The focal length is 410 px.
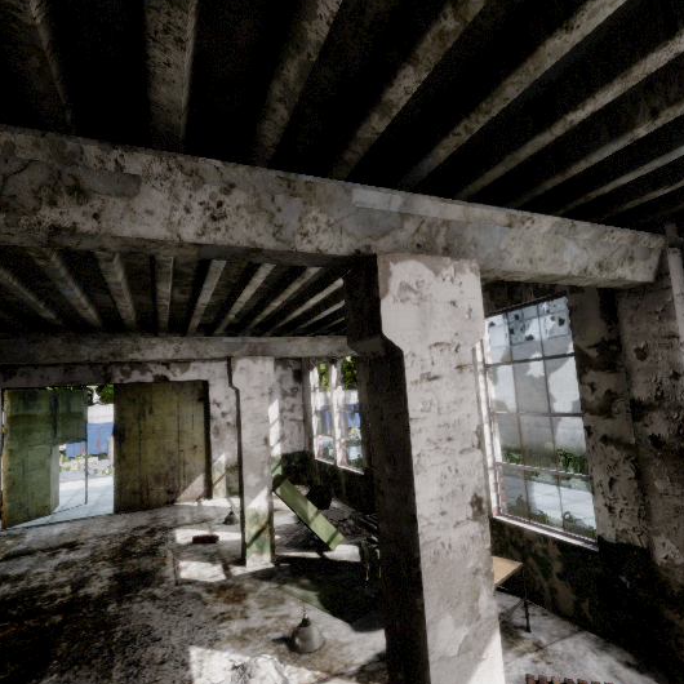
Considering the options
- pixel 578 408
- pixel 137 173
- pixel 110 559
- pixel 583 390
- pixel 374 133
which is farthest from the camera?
pixel 578 408

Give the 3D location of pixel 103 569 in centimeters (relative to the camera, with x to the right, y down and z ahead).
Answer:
(-462, 443, 801)

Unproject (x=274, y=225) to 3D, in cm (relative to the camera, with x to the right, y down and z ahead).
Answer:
(-40, -69, 247)

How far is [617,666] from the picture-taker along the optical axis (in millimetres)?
4251

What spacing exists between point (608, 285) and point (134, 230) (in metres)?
4.15

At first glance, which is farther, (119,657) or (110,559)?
(110,559)

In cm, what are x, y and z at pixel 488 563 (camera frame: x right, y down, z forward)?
(95, 143, 263)

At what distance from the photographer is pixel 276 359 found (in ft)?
48.6

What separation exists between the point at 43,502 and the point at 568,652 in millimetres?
14161

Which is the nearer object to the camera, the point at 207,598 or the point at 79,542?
the point at 207,598

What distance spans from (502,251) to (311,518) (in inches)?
261

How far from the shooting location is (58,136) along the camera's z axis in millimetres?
1963

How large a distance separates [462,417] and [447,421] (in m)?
0.13

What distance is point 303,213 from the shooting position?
253 centimetres

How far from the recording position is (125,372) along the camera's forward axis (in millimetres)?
12886

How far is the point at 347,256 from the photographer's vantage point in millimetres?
2710

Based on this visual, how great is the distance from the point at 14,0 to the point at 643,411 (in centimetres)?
531

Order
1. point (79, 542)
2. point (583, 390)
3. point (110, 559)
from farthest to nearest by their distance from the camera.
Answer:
point (79, 542) > point (110, 559) > point (583, 390)

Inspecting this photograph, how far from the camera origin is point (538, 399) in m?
17.5

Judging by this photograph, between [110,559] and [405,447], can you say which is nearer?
[405,447]

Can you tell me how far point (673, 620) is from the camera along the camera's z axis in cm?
385

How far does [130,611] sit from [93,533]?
17.3ft

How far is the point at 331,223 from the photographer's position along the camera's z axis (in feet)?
8.56
